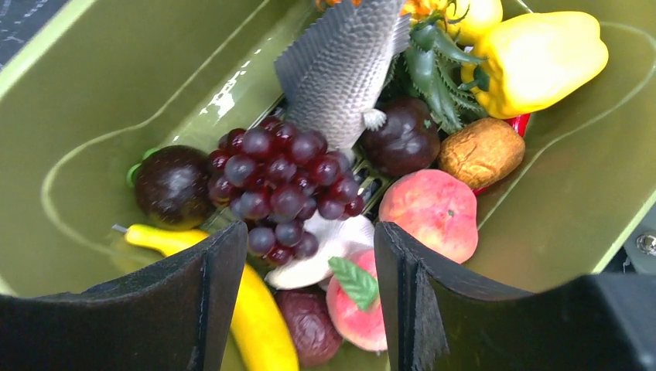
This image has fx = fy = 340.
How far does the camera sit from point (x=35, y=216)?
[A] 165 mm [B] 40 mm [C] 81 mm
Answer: [A]
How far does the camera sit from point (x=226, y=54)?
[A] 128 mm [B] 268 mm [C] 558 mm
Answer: [B]
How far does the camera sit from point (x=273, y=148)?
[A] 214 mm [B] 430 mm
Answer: [A]
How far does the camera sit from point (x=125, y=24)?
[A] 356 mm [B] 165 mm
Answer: [B]
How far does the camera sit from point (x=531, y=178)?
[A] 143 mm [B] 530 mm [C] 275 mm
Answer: [C]
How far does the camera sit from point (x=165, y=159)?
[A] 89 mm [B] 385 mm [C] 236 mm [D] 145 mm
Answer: [C]
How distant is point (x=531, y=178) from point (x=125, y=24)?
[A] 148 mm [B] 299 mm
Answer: [B]
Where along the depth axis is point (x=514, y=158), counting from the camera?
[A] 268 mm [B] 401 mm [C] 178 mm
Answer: [A]
